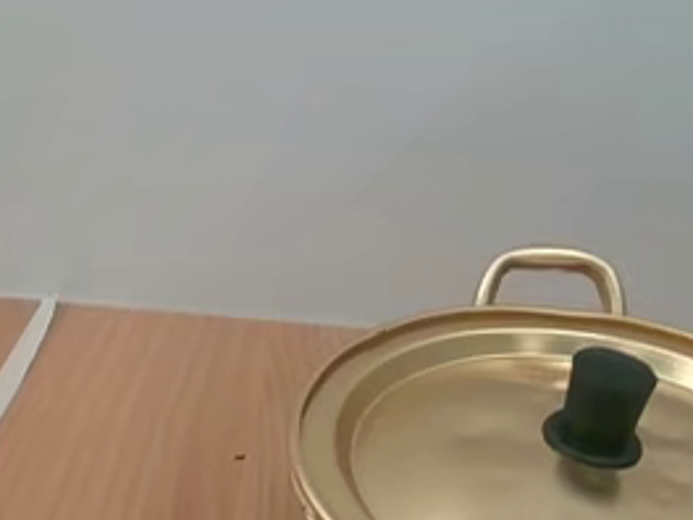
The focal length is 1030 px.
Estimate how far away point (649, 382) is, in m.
0.270
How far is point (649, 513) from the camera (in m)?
0.262
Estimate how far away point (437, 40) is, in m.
0.429
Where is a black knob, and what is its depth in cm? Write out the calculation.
Location: (605, 405)
Edge pixels: (585, 465), (613, 351)
Span in pixels = √((613 - 585)² + (465 - 351)²) = 117 px
Real span ≈ 3.2 cm
Depth = focal length × real span / span in pixels = 1030 × 3.2 / 117 = 28.2 cm
